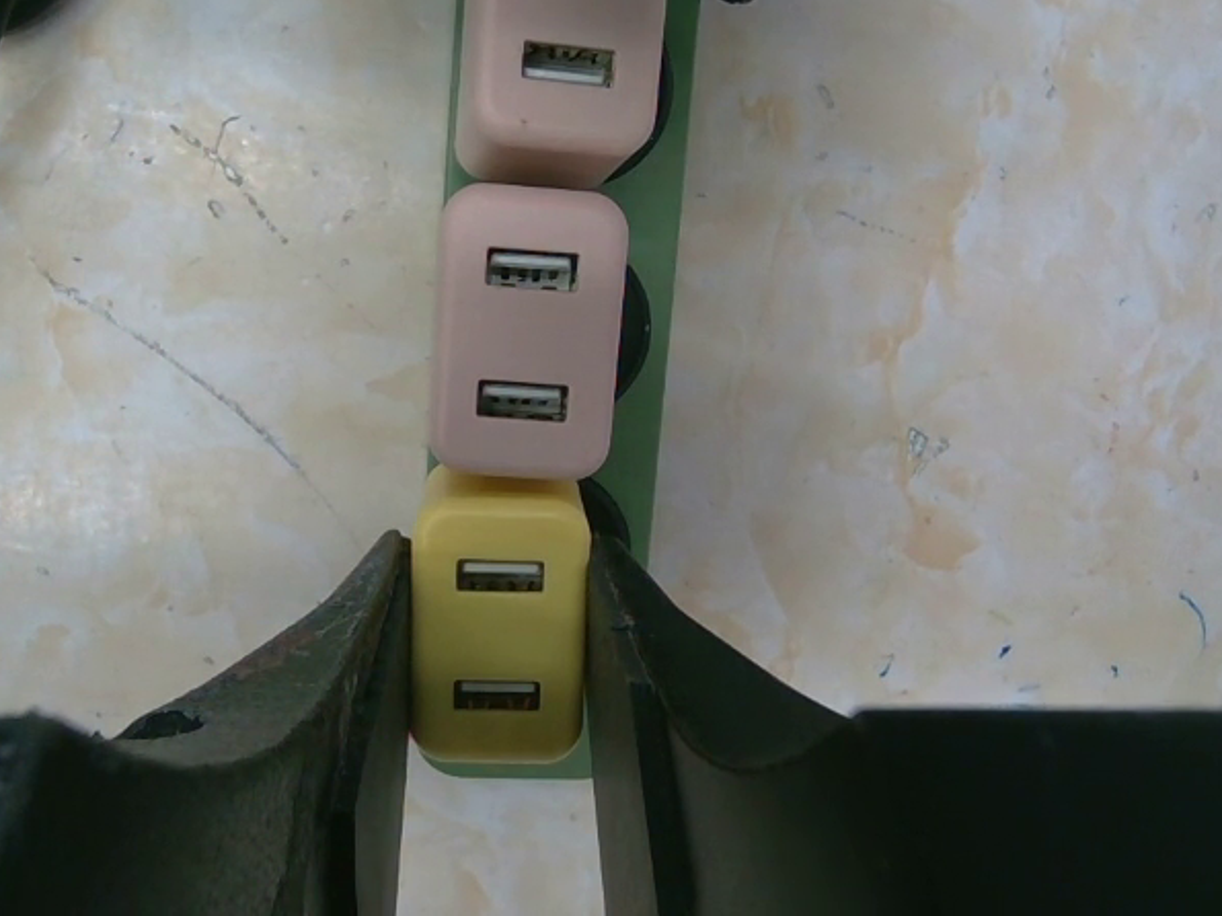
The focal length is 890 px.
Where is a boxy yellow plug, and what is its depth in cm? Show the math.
Location: (498, 537)
Edges: (492, 762), (502, 479)
Size in the image = sqrt((502 - 492)^2 + (762 - 479)^2) = 283 px
True size ≈ 4.2 cm
Depth = focal length * true size / size in the image = 890 * 4.2 / 283 = 13.2 cm
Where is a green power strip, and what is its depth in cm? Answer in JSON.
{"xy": [643, 192], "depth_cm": 16.9}
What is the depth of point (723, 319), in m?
0.206
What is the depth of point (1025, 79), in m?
0.209
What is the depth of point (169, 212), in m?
0.183
